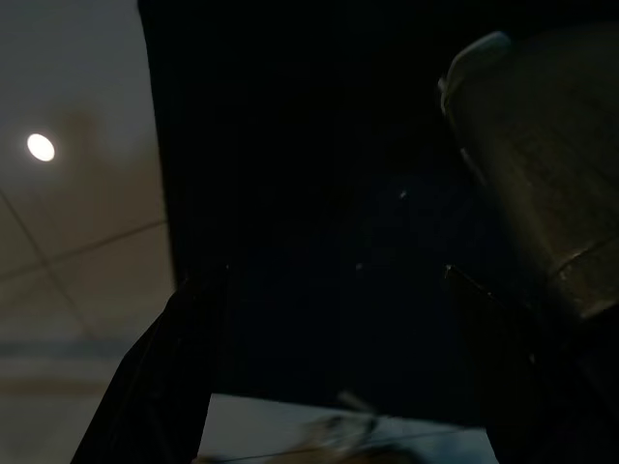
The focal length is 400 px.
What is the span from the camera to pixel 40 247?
0.804 meters

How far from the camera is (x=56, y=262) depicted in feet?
2.663

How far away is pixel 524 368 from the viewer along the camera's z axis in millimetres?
73

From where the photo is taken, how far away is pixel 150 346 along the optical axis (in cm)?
7.4
